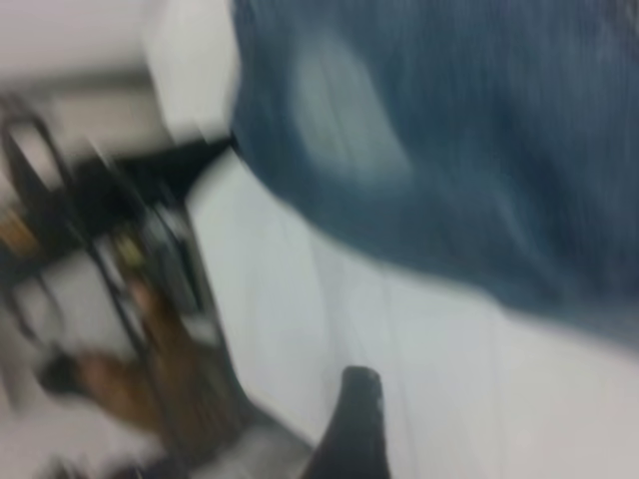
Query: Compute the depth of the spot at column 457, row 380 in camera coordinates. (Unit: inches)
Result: 14.1 in
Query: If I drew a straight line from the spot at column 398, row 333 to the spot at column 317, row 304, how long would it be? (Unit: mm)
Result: 137 mm
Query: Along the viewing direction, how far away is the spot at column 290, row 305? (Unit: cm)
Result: 60.4 cm
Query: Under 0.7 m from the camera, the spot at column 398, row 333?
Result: yes
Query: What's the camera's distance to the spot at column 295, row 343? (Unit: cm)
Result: 62.3 cm
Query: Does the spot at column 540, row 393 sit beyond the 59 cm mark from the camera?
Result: no
